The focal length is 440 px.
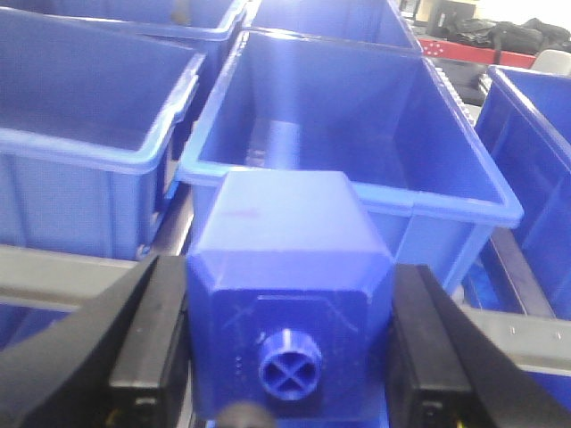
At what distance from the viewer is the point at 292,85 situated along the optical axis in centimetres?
84.9

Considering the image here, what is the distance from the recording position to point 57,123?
734 millimetres

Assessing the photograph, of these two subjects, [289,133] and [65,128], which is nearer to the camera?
[65,128]

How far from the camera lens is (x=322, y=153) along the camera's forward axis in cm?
79.8

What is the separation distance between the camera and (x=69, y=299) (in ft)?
1.663

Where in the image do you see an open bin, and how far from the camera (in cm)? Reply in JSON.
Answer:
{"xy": [357, 117], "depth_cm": 87.5}

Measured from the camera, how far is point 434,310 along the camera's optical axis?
3.69 inches

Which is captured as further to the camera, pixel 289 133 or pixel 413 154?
pixel 289 133

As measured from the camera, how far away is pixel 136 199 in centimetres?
47.0

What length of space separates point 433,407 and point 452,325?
0.021 meters

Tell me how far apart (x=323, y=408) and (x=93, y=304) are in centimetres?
5.2

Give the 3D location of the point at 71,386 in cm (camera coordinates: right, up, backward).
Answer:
(-3.0, -2.9, -6.6)

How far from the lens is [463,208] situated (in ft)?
1.479

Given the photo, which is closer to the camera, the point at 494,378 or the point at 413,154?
the point at 494,378

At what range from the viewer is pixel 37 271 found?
1.675 ft

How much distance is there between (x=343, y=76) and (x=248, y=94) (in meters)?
0.196

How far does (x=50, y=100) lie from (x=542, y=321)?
795 mm

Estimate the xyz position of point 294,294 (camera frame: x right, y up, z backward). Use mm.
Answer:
(4, -19, -82)
